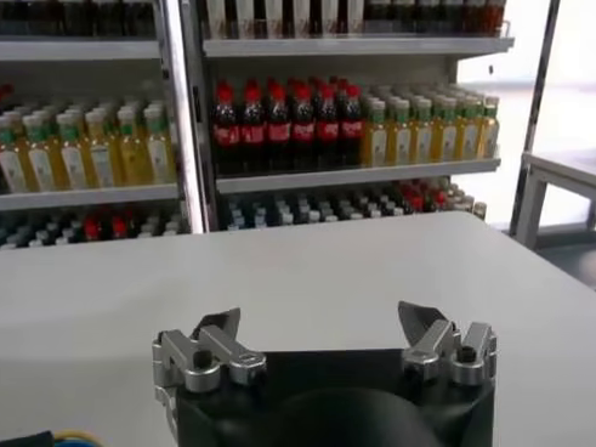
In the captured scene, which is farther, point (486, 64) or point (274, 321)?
point (486, 64)

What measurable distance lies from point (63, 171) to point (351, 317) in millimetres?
963

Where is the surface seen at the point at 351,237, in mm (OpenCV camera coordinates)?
(81, 21, 603)

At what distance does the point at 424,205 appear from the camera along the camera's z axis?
1.277 meters

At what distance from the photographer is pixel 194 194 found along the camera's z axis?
100.8 cm

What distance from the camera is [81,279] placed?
50.6cm

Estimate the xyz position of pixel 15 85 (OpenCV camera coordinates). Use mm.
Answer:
(-861, -419, 1252)

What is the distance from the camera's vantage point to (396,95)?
128.7cm

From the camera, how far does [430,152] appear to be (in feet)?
3.973

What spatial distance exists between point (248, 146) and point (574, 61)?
167.5 cm

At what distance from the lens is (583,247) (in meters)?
2.158

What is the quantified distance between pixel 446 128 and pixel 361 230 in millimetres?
717

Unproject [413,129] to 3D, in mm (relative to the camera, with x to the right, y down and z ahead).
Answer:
(339, -276, 1171)

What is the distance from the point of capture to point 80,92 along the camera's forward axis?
129.5cm

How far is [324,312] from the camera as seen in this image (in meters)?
0.432

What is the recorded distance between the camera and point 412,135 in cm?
117.7

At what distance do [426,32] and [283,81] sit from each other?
47.9 centimetres

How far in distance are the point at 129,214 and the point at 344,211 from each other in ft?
2.169

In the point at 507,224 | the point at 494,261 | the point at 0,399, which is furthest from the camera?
the point at 507,224

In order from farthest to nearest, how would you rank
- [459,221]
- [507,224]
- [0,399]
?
[507,224] > [459,221] > [0,399]

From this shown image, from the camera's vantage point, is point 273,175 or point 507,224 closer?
point 273,175

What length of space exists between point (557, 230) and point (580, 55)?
90.4 cm

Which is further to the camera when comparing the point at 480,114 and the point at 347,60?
the point at 347,60
